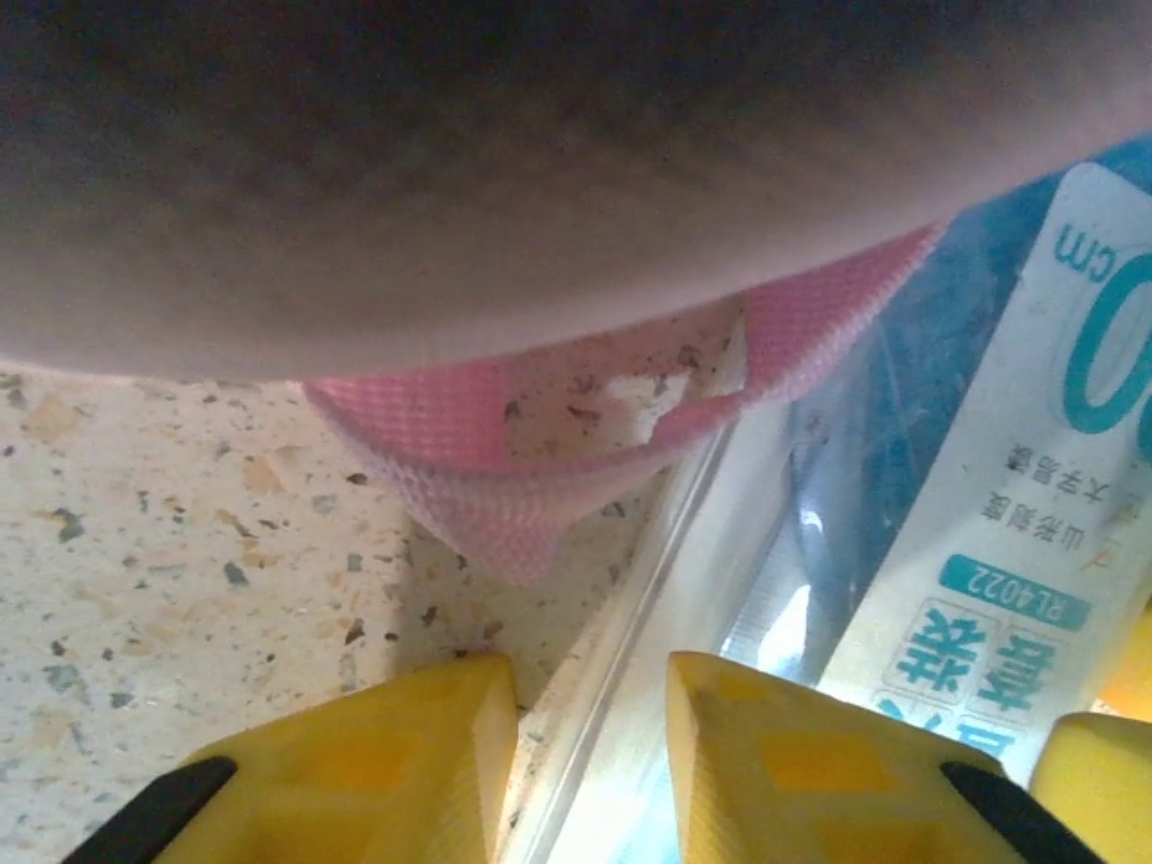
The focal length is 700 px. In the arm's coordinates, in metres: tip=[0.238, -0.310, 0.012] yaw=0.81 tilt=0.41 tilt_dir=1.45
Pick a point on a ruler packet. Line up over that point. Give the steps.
Ruler packet: pixel (953, 542)
Spot straight below the gripper: (580, 679)
Gap right in the image ≈ 0.061 m
Gap up in the image ≈ 0.013 m
Image right, in the arm's axes = (cos(yaw), sin(yaw)) = (cos(0.81), sin(0.81)) = (0.689, 0.724)
Image up, in the arm's axes = (-sin(yaw), cos(yaw)) = (-0.724, 0.689)
Move = gap right × image right + gap up × image up = 0.061 × (0.689, 0.724) + 0.013 × (-0.724, 0.689) = (0.033, 0.053) m
New position = tip + move = (0.238, -0.310) + (0.033, 0.053) = (0.271, -0.257) m
Length of the move = √(0.033² + 0.053²) = 0.062 m
Lined up before moving (within 0.02 m)? 0.062 ≥ 0.02, so no
